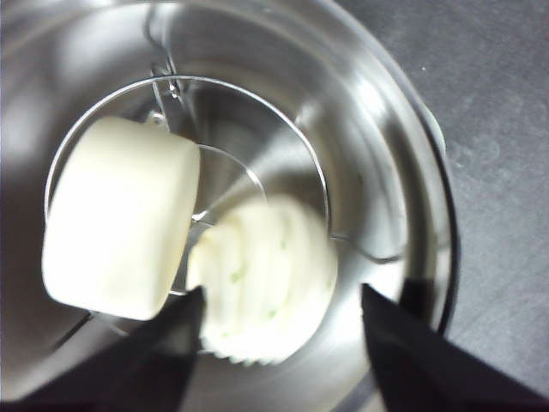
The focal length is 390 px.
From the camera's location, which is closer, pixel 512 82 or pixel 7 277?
pixel 7 277

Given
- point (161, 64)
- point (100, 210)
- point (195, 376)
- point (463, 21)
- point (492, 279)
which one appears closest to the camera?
point (100, 210)

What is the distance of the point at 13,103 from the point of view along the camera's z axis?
0.530ft

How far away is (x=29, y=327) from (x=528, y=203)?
0.267 m

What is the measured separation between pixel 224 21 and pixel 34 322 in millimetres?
143

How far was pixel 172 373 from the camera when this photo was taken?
96 millimetres

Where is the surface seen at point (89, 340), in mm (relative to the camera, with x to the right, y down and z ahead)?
(-75, 53, 152)

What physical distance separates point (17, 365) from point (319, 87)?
0.455 ft

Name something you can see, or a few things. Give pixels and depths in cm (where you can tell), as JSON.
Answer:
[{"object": "ridged bun", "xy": [267, 279], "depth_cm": 12.2}, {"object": "smooth oblong bun", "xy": [115, 227], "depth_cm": 11.2}, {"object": "wire rack", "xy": [257, 112]}]

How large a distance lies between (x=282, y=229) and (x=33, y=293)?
0.297 feet

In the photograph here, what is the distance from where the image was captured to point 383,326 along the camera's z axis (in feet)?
0.322

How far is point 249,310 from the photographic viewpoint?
122mm

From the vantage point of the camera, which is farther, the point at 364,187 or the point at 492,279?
the point at 492,279

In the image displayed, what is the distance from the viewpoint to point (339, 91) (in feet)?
0.449

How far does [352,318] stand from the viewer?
0.152m

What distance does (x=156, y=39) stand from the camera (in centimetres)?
17.3

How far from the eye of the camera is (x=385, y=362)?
0.101m

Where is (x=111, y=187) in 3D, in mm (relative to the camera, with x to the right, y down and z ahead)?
(-49, -5, 111)
